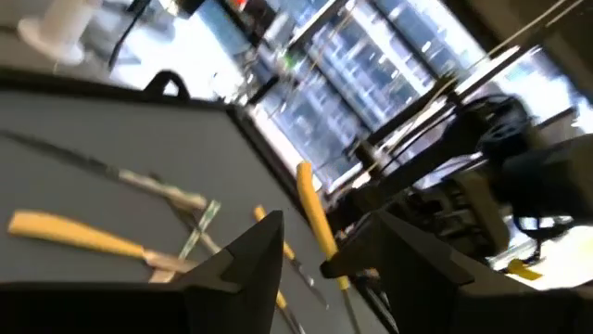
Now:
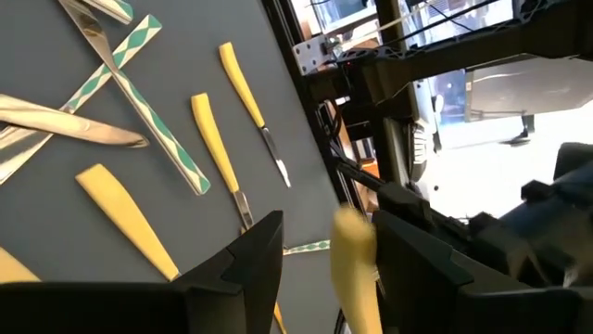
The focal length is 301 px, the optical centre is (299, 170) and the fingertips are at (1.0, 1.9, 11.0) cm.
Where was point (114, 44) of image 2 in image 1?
[199, 220]
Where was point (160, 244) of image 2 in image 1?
out of view
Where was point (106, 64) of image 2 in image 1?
[196, 230]
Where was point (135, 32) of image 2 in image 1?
[208, 211]
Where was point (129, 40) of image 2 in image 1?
[205, 216]
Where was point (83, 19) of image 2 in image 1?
[184, 210]
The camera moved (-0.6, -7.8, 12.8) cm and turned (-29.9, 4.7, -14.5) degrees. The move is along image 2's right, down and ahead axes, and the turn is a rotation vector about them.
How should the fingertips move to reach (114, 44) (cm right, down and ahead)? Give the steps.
In image 1: (199, 220)
Lens distortion: small
Corrected for the turn = (199, 220) rotated by (29.9, -4.7, 14.5) degrees = (173, 24)
Disparity in x = 173 - 114 = 59 px
Pixels from centre = 173 - 299 = -126 px
Depth = (focal length × move right - pixels from centre × move ahead) / disparity = (301 × (-0.6) - (-126) × 12.8) / 59 = (-180.6 - (-1612.8)) / 59 = 1432.2 / 59 = 24.3 cm
Right of the camera ≈ -15.2 cm
Down from the camera ≈ -10.2 cm
From the fingertips = (right, down, depth) - fingertips = (-15.2, -10.2, 24.3) - (1.0, 1.9, 11.0) = (-16.2, -12.1, 13.3) cm
Between the fingers? no
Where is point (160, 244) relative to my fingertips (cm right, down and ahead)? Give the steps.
In image 1: out of view, so can't triangulate
Depth ≈ 24.5 cm
Right of the camera = (x - centre x) × depth / focal length = (160 - 299) × 24.5 / 301 = -11.3 cm
Down from the camera = (y - centre y) × depth / focal length = (244 - 170) × 24.5 / 301 = 6.0 cm
From the fingertips = (right, down, depth) - fingertips = (-11.3, 6.0, 24.5) - (1.0, 1.9, 11.0) = (-12.3, 4.1, 13.5) cm
Between the fingers? no
